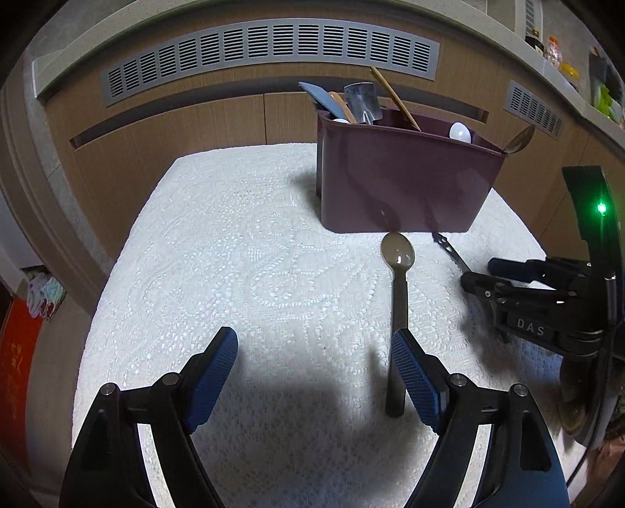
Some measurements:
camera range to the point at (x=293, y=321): 0.163 m.
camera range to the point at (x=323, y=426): 0.117 m.
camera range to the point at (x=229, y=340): 0.103 m.
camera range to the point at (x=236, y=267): 0.192 m.
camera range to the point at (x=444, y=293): 0.181 m.
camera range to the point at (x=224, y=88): 0.292 m.
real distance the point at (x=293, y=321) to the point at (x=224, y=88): 0.372 m.
